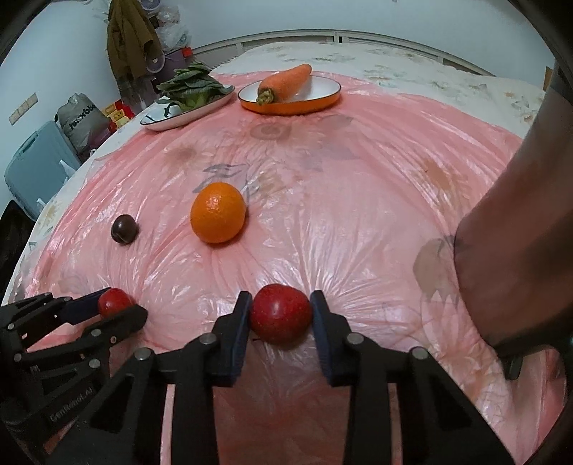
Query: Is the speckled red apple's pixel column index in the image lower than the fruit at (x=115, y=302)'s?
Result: no
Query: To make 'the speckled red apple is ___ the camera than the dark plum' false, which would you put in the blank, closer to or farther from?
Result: farther from
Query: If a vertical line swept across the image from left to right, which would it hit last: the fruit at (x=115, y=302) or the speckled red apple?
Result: the speckled red apple
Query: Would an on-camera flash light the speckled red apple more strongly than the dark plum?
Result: yes
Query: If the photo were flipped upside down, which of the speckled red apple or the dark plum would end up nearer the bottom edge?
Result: the dark plum
